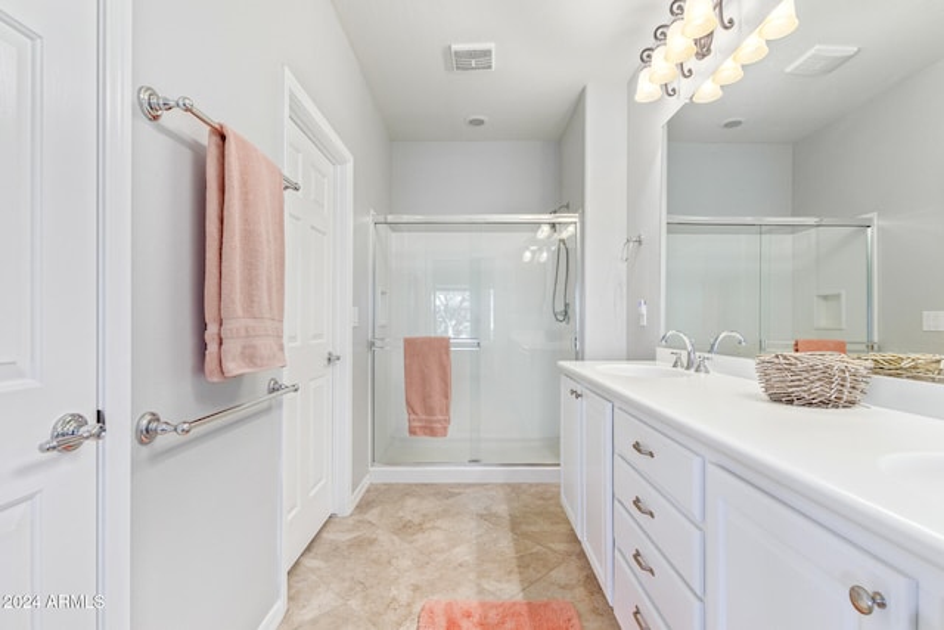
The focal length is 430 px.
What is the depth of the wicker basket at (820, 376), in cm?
109.1
